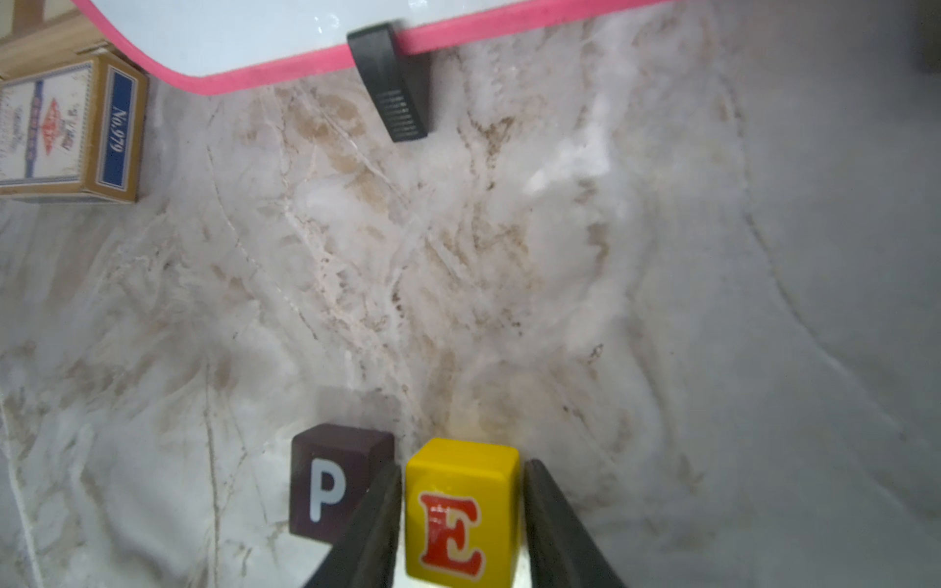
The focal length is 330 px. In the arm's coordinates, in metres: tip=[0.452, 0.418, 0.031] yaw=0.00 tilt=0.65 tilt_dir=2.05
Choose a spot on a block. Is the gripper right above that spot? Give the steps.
Block: pixel (338, 456)
Where the gripper would land: (466, 480)
Error right in the image ≈ -0.040 m
Error up in the image ≈ 0.003 m
Image right, in the arm's axes = (cos(yaw), sin(yaw)) = (cos(0.00), sin(0.00)) = (1.000, 0.000)
Image up, in the arm's axes = (-sin(yaw), cos(yaw)) = (0.000, 1.000)
Move = error right * image right + error up * image up = -0.040 * (1.000, 0.000) + 0.003 * (0.000, 1.000) = (-0.040, 0.003) m
Target = tip + move = (0.452, 0.418) + (-0.040, 0.003) = (0.412, 0.421) m
Distance to move = sqrt((-0.040)^2 + 0.003^2) = 0.040 m
Lined up (within 0.02 m)? 0.040 >= 0.02, so no
